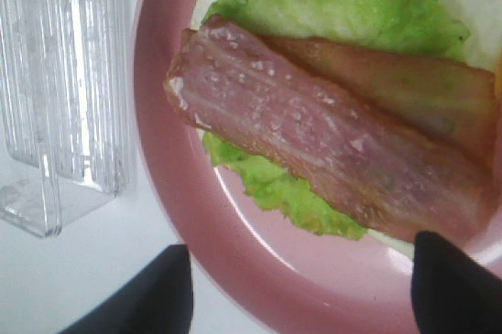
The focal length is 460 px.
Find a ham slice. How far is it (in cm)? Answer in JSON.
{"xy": [404, 183], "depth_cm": 15.7}
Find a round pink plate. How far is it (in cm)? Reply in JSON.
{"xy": [332, 293], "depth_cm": 21.6}
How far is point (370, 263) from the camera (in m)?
0.207
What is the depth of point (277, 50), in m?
0.174
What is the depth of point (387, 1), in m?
0.152
